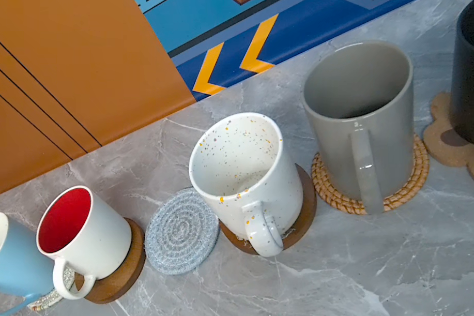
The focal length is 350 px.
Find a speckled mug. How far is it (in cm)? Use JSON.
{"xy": [242, 167], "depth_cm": 38.0}
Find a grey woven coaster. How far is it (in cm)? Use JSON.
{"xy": [180, 240], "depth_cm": 41.9}
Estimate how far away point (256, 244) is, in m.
0.273
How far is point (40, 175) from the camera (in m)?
0.715
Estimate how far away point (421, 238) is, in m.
0.302
